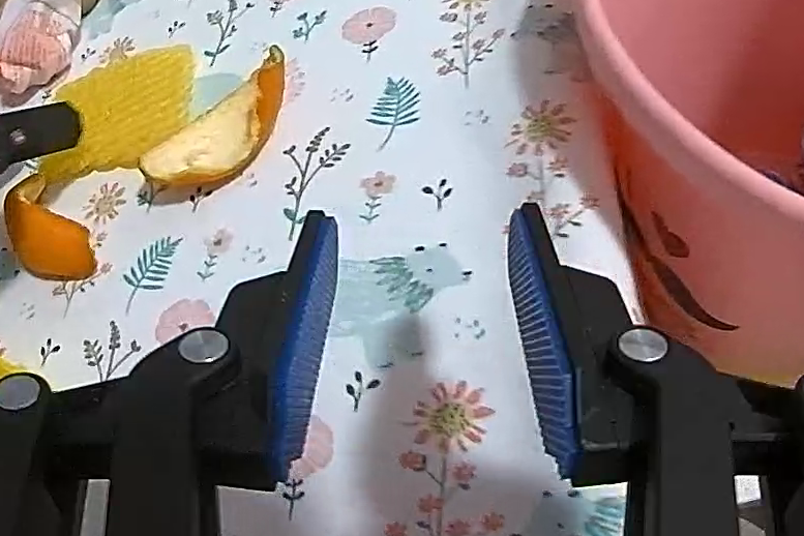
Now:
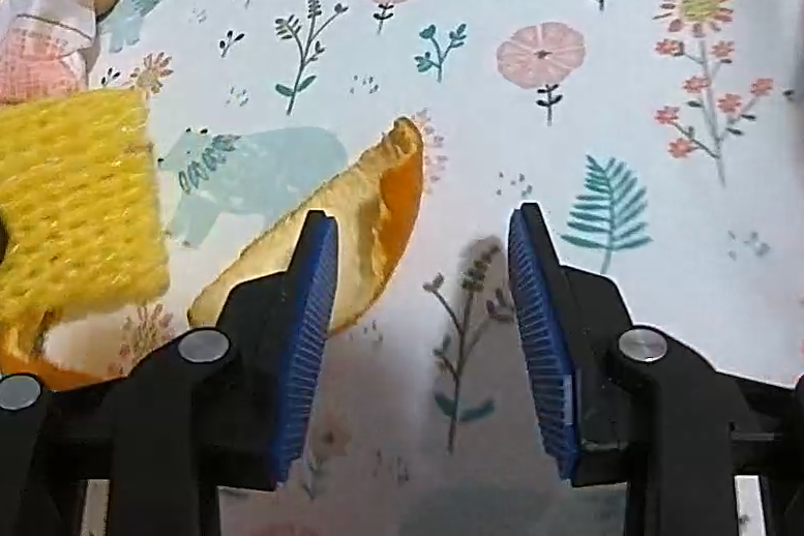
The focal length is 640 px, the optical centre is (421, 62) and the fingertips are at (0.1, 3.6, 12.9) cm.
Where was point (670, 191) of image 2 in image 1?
[434, 93]
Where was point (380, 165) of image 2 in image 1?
[259, 71]
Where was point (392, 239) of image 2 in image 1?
[264, 116]
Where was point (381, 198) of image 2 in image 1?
[258, 89]
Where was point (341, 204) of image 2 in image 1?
[239, 106]
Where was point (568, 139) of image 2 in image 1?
[378, 69]
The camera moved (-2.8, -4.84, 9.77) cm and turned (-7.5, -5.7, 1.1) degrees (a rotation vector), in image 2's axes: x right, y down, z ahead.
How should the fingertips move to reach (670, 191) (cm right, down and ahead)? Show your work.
In image 1: (434, 93)
Lens distortion: noticeable, but triangulation still works here
Without the rotation = (434, 93) rotated by (7.5, 5.7, -1.1) degrees = (498, 8)
Parallax in y = 8 - 191 = -183 px
Pixels from centre = 8 - 62 = -54 px
Depth = (focal length * move down - pixels from centre * move ahead) / parallax = (640 * (-4.84) - (-54) * 9.77) / (-183) = (-3097.6 - (-527.58)) / (-183) = -2570.02 / (-183) = 14.0 cm
Right of the camera ~ 5.8 cm
Down from the camera ~ 3.0 cm
Offset = (right, down, depth) - fingertips = (5.8, 3.0, 14.0) - (0.1, 3.6, 12.9) = (5.7, -0.6, 1.1) cm
Between the fingers? no
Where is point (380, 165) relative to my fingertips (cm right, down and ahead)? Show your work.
In image 1: (259, 71)
Lens distortion: small
Without the rotation = (259, 71) rotated by (7.5, 5.7, -1.1) degrees = (324, -10)
Parallax in y = -10 - 165 = -175 px
Pixels from centre = -10 - 62 = -72 px
Depth = (focal length * move down - pixels from centre * move ahead) / parallax = (640 * (-4.84) - (-72) * 9.77) / (-175) = (-3097.6 - (-703.44)) / (-175) = -2394.16 / (-175) = 13.7 cm
Right of the camera = (x - centre x) * depth / focal length = (380 - 421) * 13.7 / 640 = -0.9 cm
Down from the camera = (y - centre y) * depth / focal length = (165 - 62) * 13.7 / 640 = 2.2 cm
Offset = (right, down, depth) - fingertips = (-0.9, 2.2, 13.7) - (0.1, 3.6, 12.9) = (-1.0, -1.4, 0.8) cm
Between the fingers? maybe
